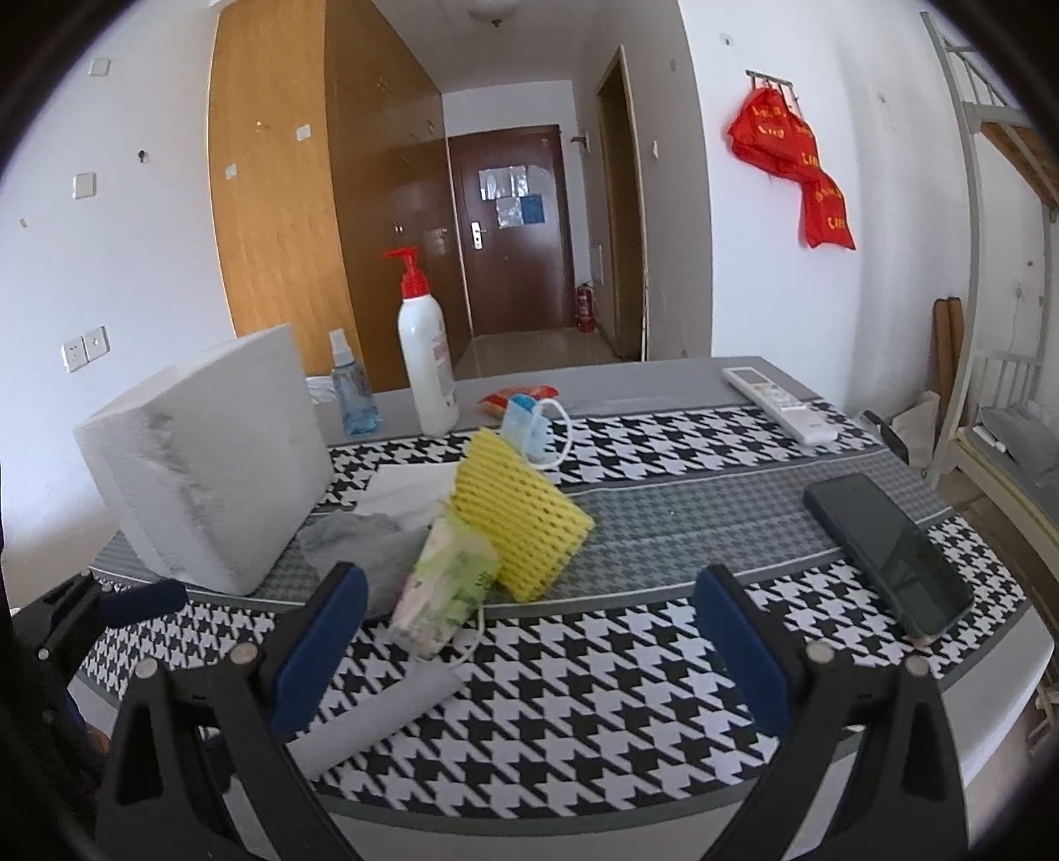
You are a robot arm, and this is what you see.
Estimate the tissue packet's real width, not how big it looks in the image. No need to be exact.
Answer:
Best guess: 4 cm.
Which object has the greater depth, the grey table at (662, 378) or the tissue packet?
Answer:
That would be the grey table.
